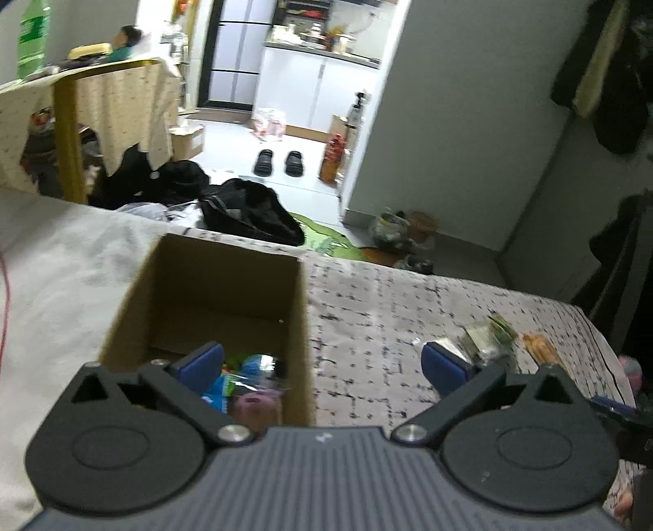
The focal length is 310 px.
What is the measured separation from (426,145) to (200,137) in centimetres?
133.7

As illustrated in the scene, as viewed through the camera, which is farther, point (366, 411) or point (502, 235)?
point (502, 235)

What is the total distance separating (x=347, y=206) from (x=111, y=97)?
1.122 m

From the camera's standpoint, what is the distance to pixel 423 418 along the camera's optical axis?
6.5 cm

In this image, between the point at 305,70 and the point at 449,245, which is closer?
the point at 449,245

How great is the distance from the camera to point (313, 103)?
216.3 centimetres

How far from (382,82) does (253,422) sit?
1.267 meters

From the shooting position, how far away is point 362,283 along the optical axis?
0.444m

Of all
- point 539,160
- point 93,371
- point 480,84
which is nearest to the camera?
point 93,371

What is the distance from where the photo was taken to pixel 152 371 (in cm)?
8.1

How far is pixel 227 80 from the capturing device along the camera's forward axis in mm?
2437

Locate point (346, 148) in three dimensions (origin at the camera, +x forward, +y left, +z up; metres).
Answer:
(1.615, -0.126, 0.697)

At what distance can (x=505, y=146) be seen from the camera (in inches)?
45.10

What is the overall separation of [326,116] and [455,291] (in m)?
2.184

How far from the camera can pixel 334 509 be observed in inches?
1.55

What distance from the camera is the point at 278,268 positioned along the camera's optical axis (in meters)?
0.316

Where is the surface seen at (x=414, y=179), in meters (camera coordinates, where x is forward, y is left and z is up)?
(1.308, -0.413, 0.426)

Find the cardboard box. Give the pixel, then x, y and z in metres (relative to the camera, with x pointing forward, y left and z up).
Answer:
(204, 286), at (0.316, 0.131, -0.016)
